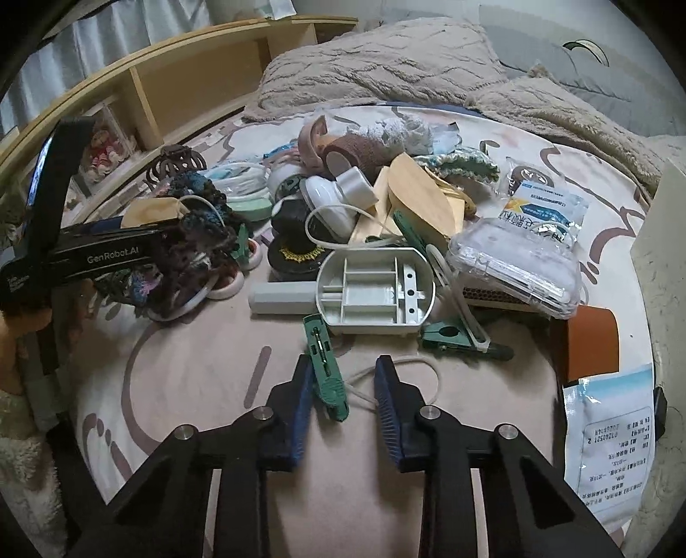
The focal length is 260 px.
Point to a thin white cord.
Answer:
[421, 359]

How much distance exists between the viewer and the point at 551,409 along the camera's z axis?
0.10 metres

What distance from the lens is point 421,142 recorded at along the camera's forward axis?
7.48 inches

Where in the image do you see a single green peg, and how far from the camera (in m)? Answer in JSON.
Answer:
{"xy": [328, 374], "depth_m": 0.116}

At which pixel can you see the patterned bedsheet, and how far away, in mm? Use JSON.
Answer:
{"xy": [206, 369], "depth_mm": 141}

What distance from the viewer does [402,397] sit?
89 mm

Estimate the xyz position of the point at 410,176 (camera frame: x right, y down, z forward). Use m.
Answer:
(0.045, -0.082, 0.166)

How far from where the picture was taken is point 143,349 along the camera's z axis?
15.2 cm

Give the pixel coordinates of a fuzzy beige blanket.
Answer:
(386, 56)

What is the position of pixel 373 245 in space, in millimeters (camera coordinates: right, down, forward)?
(16, -29, 153)

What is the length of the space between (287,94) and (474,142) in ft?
1.23

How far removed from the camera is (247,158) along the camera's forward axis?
30.8 cm

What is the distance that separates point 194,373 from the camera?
139mm

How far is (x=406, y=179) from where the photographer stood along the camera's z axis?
0.542 feet

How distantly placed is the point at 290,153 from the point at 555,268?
0.22m

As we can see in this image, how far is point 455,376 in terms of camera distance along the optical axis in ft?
0.40

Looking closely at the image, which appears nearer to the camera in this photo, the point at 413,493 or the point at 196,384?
the point at 413,493

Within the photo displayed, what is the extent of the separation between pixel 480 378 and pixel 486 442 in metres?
0.06

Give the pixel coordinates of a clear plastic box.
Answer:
[515, 266]

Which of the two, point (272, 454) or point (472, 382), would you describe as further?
point (472, 382)

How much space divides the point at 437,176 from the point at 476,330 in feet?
0.39
